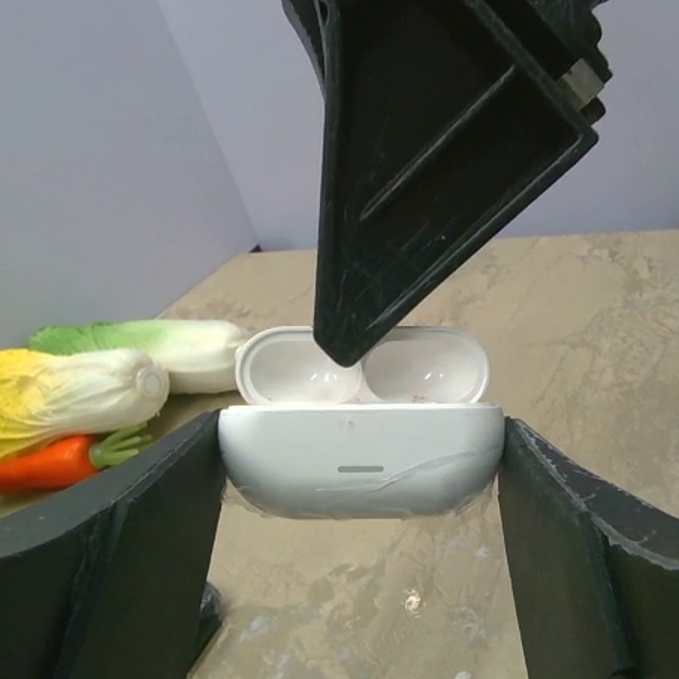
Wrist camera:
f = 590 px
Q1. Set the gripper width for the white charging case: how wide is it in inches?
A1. approx. 1.5 inches

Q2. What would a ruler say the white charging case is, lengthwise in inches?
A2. approx. 2.5 inches

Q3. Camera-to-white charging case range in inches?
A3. approx. 5.0 inches

